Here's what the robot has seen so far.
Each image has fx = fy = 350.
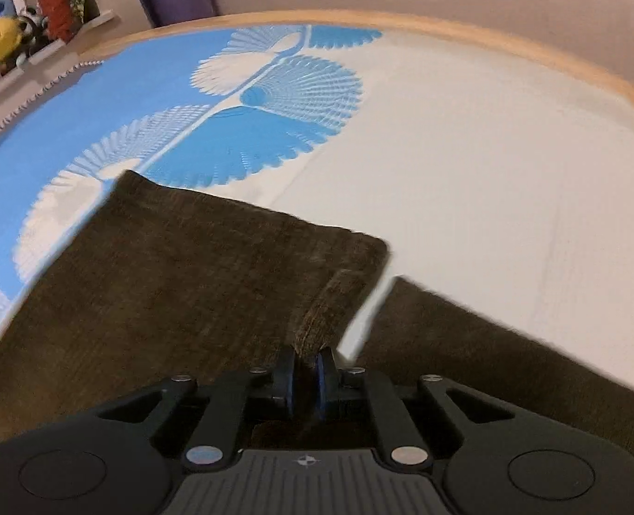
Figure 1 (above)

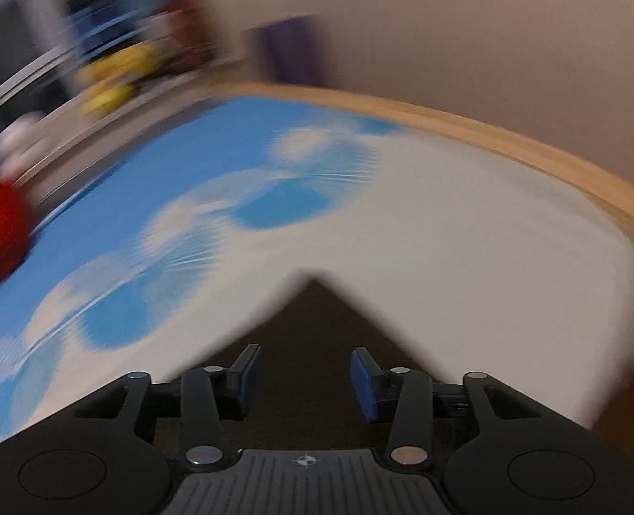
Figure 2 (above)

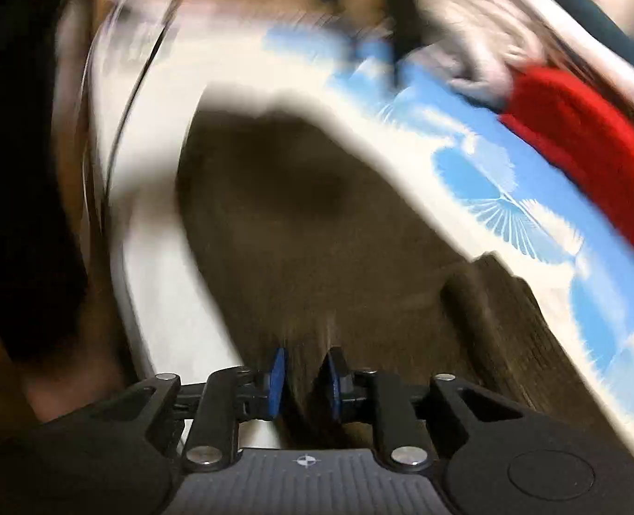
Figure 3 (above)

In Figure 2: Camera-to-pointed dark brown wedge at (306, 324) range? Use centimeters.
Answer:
37.3
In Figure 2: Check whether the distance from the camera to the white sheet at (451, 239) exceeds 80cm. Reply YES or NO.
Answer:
NO
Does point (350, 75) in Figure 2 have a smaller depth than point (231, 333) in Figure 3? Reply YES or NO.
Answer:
NO
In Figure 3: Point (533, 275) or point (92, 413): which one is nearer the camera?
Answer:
point (92, 413)
